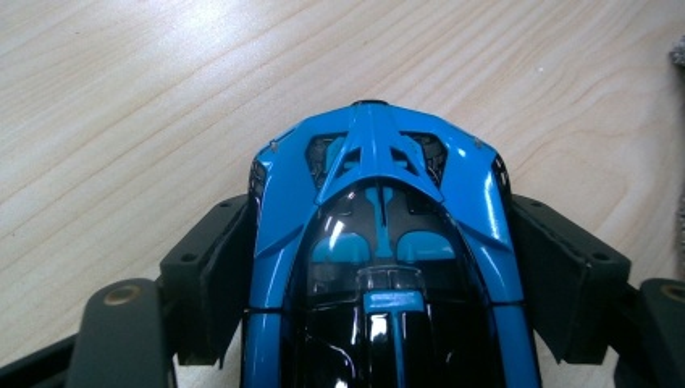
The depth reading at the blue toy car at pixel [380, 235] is 8 centimeters.
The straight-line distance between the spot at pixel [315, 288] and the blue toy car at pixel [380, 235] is 2 centimeters.
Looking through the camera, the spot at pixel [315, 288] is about 7 centimeters away.
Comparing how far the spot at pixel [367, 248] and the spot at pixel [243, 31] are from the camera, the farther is the spot at pixel [243, 31].
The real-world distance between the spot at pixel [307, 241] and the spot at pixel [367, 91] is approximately 8 centimeters.
